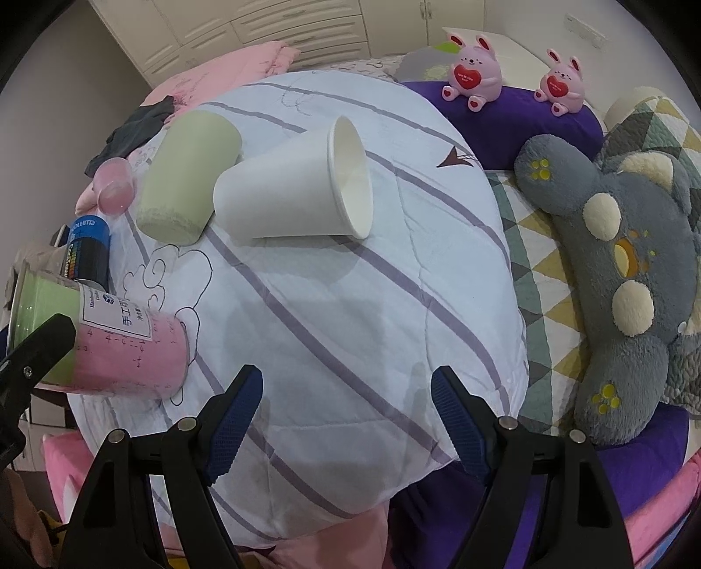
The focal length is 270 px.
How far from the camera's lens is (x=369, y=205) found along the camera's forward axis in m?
0.17

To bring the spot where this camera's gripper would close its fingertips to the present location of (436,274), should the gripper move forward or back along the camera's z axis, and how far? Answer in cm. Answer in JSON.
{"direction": "forward", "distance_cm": 2.1}

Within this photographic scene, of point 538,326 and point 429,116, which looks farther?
point 538,326

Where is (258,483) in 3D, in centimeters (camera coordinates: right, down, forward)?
(-5.3, 11.2, 13.1)

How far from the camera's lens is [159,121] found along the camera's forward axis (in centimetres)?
64.3

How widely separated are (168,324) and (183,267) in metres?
0.06

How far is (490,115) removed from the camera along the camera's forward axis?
384 millimetres

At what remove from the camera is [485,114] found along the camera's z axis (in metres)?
0.38

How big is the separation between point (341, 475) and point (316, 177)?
0.507 ft

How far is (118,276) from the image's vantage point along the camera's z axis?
21.9 centimetres

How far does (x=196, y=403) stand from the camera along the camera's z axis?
15.4 cm

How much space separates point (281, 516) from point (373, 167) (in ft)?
0.81

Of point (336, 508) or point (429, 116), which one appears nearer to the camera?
point (336, 508)

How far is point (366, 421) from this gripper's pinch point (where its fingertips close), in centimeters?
3.0

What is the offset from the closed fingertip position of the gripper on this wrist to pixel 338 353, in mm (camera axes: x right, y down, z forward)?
(-5, -8, 17)

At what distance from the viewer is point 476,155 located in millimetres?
491

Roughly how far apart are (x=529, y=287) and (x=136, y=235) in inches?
25.09

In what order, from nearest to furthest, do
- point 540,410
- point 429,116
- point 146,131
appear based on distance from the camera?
point 429,116 → point 540,410 → point 146,131

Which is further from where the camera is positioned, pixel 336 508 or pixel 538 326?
pixel 538 326

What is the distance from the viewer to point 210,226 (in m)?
0.20

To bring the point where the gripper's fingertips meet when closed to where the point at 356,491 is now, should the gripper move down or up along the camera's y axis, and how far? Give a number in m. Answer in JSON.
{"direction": "down", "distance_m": 0.071}

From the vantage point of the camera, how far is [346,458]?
0.424ft

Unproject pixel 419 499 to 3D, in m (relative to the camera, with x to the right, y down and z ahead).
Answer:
(0.100, 0.273, 0.288)

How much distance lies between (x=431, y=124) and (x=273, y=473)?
0.948ft

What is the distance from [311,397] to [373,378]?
0.04m

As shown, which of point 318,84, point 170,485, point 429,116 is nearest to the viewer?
point 170,485

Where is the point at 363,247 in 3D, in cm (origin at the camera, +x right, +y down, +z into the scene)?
(1.1, -3.3, 16.4)
